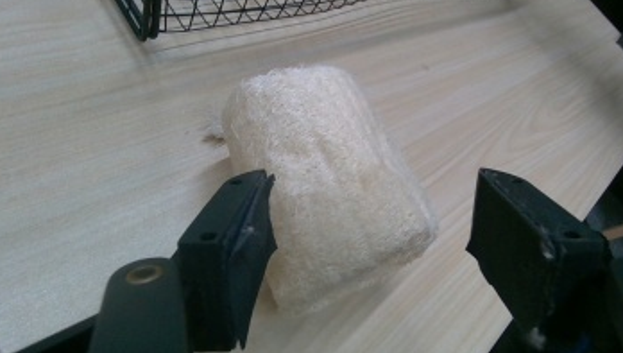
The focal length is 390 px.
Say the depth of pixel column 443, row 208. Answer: Roughly 9 in.
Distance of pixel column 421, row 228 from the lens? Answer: Close to 5 in.
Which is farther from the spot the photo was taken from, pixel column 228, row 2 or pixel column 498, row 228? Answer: Looks like pixel column 228, row 2.
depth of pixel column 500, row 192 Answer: Roughly 3 in from the viewpoint.
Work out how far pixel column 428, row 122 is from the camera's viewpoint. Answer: Close to 10 in.
